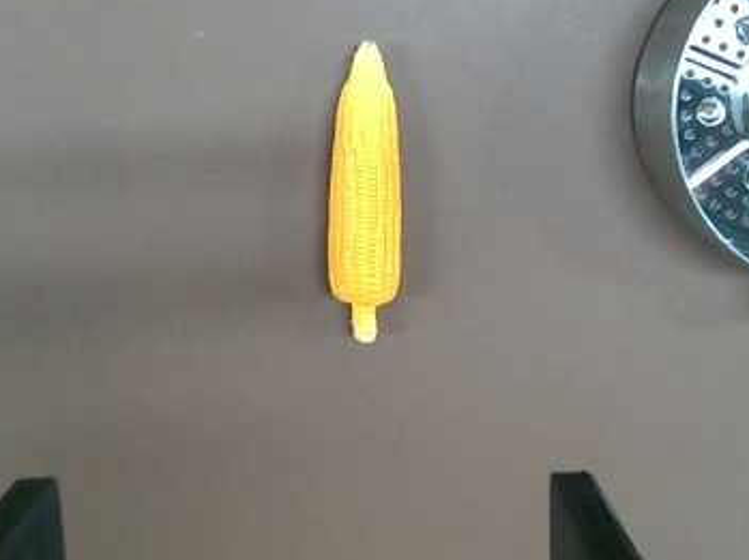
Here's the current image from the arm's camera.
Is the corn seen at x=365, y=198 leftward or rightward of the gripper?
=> Right.
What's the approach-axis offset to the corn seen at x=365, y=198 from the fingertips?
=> 0.384 meters.
